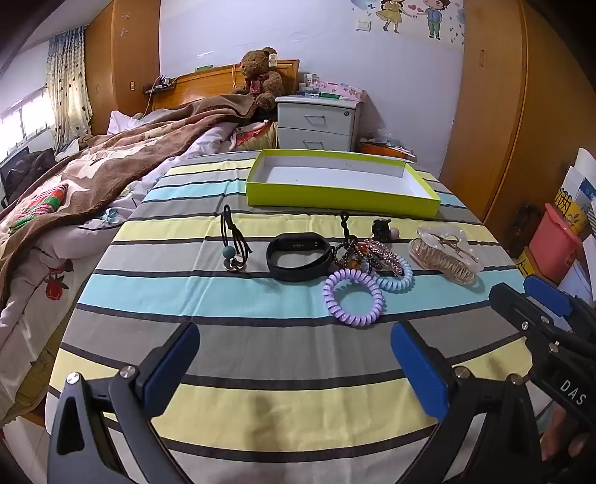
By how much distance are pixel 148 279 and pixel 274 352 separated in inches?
5.90

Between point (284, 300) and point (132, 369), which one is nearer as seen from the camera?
point (132, 369)

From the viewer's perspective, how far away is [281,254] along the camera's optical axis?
233mm

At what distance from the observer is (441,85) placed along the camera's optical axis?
3.010ft

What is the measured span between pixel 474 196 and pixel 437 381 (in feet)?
3.366

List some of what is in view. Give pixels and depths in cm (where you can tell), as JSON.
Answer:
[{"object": "small black clip", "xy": [381, 228], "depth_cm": 24.9}, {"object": "brown blanket", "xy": [93, 175]}, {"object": "bead", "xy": [229, 252], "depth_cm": 21.6}, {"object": "black wristband", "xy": [299, 256], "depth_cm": 23.3}, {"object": "pale blue coil tie", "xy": [399, 277]}, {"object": "table", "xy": [261, 410], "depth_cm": 12.4}]

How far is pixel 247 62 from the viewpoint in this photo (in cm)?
94.4

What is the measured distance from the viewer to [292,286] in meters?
0.205

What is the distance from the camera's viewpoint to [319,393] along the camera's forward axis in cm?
13.4

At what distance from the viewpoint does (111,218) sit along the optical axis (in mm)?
417

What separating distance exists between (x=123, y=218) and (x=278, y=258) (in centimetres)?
47.0

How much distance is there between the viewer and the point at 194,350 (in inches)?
3.98

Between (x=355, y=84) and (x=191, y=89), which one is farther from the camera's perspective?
(x=191, y=89)

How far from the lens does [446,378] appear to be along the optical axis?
0.060 m

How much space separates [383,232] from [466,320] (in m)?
0.136

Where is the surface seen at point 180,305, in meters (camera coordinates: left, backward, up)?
(0.102, -0.182, -0.043)

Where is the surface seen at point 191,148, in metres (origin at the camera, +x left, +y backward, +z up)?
(0.351, -0.663, 0.367)

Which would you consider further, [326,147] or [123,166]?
[326,147]
